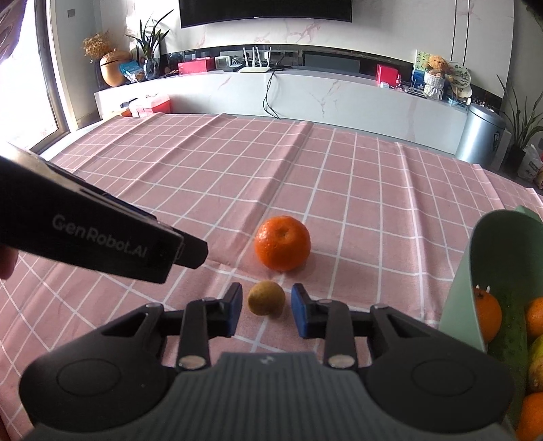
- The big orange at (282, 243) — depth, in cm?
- Somewhere near 18.1 cm.
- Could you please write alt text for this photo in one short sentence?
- Round fruits and a black game controller on a table with a pink, light-striped covering, with a green-lined container of orange fruits to the right.
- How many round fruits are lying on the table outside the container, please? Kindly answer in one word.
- Two
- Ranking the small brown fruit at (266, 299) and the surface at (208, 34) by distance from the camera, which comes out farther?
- Probably the surface at (208, 34).
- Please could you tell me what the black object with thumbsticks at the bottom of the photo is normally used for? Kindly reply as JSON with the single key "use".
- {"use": "playing video games"}
